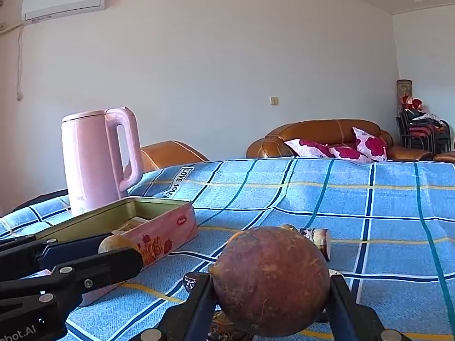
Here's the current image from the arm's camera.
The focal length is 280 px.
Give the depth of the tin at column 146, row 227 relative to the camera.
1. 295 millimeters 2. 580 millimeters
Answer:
1. 295 millimeters
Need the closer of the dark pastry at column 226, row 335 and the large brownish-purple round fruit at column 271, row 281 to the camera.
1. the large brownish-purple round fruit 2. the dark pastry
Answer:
1. the large brownish-purple round fruit
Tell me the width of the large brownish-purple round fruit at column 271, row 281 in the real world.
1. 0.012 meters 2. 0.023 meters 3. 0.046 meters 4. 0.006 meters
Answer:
3. 0.046 meters
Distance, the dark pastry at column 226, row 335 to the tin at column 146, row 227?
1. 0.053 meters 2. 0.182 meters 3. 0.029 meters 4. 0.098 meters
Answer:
2. 0.182 meters
